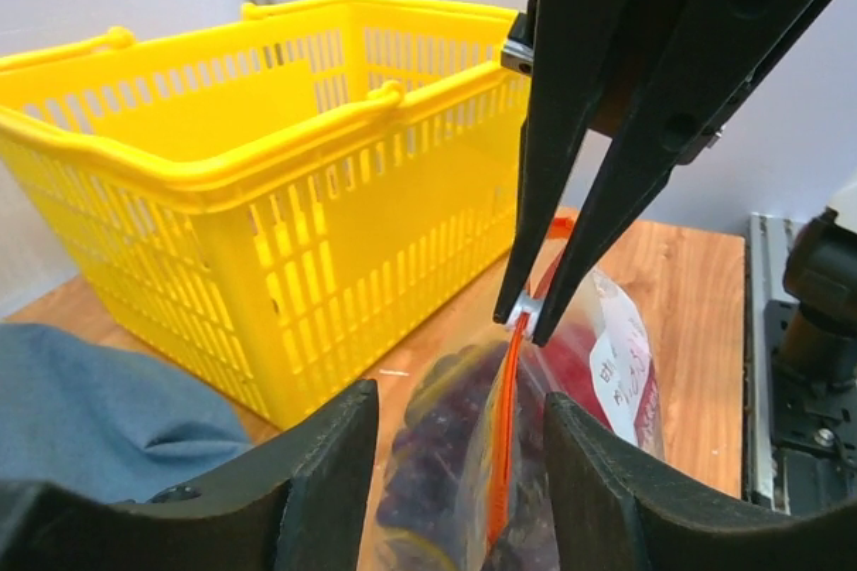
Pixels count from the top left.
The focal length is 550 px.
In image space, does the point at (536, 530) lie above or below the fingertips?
In the image, the point at (536, 530) is below the fingertips.
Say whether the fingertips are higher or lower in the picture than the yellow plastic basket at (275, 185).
In the picture, the fingertips appear lower than the yellow plastic basket at (275, 185).
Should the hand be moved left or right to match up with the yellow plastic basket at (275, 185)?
Left, as far as I can tell.
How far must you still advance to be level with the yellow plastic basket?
Around 16.3 centimeters forward.
